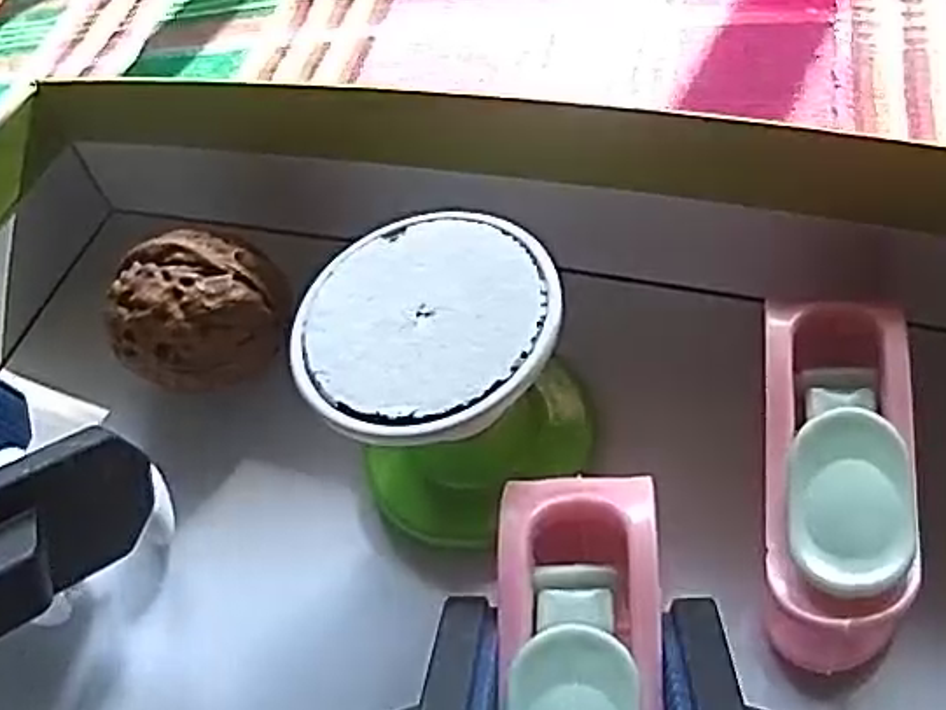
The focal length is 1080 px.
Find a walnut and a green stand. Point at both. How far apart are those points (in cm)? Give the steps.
Walnut: pixel (201, 305), depth ~ 15.2 cm
Green stand: pixel (434, 495), depth ~ 14.2 cm
Gap in the image plane ~ 4.4 cm
Depth gap = 15.2 - 14.2 = 1.0 cm
Total distance = sqrt(gap in the image plane**2 + depth gap**2) = sqrt(4.4**2 + 1.0**2) = 4.5 cm
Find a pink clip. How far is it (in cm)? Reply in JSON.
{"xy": [590, 518], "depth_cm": 12.0}
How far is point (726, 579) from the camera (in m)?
0.135
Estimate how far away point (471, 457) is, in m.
0.138
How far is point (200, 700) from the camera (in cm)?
13.7
